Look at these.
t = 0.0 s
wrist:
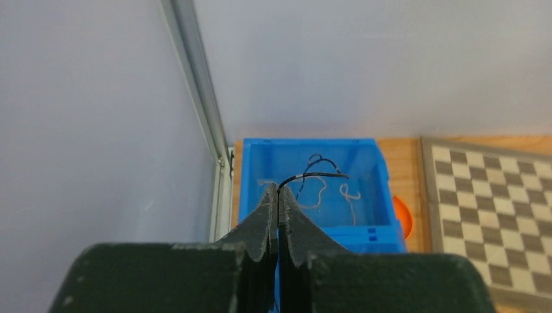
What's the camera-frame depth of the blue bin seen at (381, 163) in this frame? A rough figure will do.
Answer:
48 cm
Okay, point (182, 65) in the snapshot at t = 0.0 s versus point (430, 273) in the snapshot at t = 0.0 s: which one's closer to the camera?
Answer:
point (430, 273) in the snapshot at t = 0.0 s
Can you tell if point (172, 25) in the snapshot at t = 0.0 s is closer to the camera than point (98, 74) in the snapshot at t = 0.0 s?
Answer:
no
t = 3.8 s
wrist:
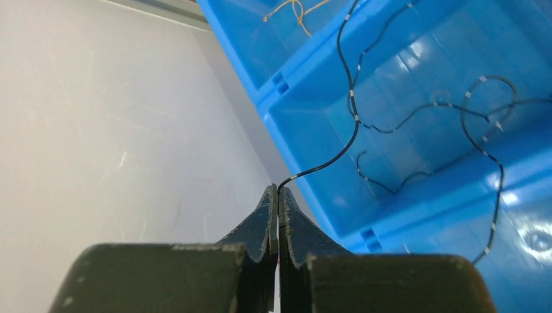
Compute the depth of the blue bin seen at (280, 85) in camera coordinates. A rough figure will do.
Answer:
25 cm
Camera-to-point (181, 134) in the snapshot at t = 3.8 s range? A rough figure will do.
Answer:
29 cm
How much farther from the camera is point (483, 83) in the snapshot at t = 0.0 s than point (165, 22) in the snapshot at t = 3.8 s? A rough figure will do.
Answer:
9 cm
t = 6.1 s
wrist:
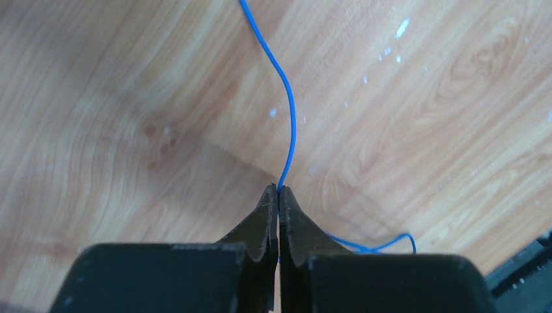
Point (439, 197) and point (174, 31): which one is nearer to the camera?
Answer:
point (174, 31)
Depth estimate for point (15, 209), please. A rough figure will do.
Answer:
14 cm
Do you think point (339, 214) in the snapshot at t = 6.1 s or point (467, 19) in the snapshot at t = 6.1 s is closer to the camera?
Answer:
point (467, 19) in the snapshot at t = 6.1 s
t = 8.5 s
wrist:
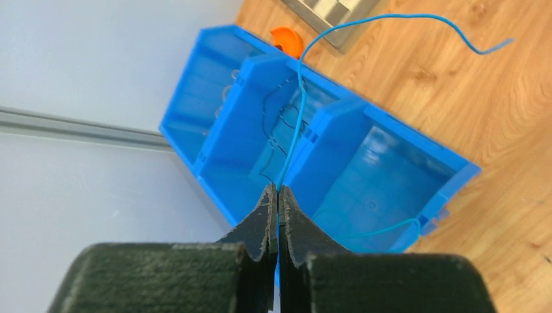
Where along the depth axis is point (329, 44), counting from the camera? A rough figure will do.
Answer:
45 cm
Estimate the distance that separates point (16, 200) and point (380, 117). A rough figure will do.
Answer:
46 cm
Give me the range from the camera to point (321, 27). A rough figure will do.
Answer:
44 cm
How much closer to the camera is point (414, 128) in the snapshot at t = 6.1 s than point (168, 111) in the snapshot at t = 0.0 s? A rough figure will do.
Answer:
17 cm
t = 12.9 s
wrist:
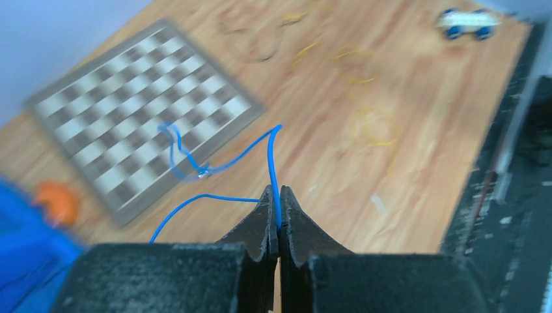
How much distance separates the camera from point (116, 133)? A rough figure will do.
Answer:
45 cm
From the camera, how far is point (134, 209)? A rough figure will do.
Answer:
41 cm
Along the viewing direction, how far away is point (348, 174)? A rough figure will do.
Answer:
46 cm
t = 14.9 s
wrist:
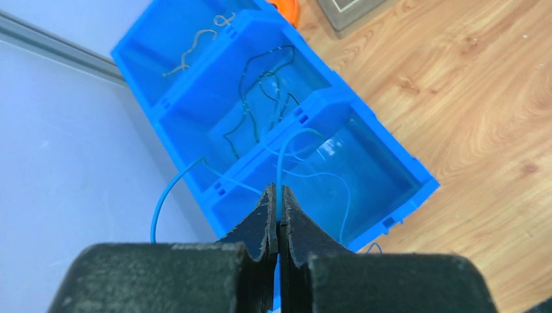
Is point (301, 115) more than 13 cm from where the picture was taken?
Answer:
yes
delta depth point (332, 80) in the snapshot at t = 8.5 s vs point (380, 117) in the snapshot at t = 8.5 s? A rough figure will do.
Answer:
11 cm
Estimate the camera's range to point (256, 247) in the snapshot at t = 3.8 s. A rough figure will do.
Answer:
7 cm
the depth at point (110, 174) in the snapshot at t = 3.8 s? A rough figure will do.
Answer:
22 cm
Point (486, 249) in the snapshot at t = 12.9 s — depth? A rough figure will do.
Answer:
43 cm
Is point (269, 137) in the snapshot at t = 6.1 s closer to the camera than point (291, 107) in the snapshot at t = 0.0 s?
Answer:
yes
